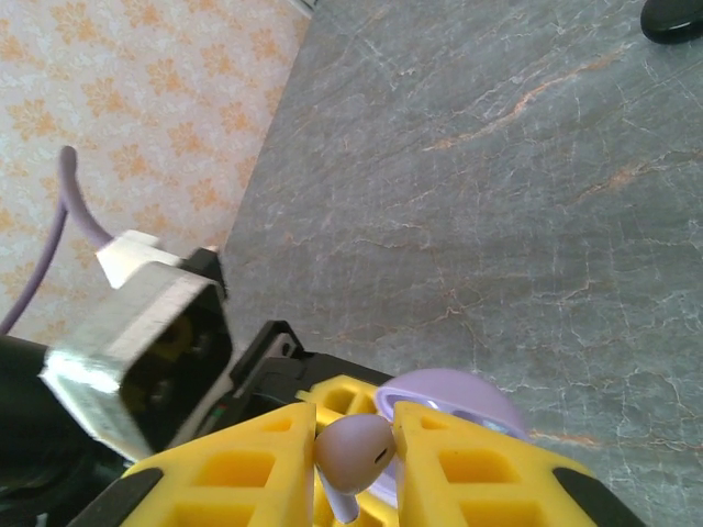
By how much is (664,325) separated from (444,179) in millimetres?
210

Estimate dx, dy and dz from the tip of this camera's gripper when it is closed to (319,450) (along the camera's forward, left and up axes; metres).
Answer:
(-0.009, 0.008, -0.002)

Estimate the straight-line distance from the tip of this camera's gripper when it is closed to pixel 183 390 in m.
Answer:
0.06

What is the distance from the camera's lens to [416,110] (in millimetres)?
450

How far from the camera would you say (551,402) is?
270 millimetres

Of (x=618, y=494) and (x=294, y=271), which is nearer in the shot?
(x=618, y=494)

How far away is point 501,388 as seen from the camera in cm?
29.6

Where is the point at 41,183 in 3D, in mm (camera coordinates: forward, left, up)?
(589, 436, 105)

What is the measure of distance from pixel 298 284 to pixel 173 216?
1.066ft

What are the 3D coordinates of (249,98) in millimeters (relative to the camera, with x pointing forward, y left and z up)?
(752, 186, 284)

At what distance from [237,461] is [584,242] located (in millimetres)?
280

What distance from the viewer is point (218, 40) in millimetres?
702

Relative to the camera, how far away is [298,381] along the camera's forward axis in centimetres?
16.2

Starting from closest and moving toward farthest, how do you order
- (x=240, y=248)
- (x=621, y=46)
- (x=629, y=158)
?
1. (x=629, y=158)
2. (x=621, y=46)
3. (x=240, y=248)

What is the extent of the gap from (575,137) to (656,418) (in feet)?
0.64

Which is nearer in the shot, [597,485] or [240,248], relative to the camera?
[597,485]

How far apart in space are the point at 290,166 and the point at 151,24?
310 millimetres

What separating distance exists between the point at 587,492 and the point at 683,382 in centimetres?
22.5

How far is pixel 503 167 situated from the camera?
1.149ft

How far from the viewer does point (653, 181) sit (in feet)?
0.87

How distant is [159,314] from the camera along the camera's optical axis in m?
0.12

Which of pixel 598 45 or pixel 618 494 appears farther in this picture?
pixel 598 45

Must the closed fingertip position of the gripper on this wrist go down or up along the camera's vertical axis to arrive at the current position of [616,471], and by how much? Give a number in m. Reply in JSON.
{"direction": "down", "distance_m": 0.082}

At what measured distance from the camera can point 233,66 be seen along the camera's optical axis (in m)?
0.72

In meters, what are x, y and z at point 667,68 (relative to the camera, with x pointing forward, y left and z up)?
(0.281, -0.206, 0.127)

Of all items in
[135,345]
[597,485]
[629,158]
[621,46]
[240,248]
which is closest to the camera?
[597,485]

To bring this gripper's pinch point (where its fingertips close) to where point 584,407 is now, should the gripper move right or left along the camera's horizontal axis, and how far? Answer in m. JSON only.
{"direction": "right", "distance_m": 0.137}
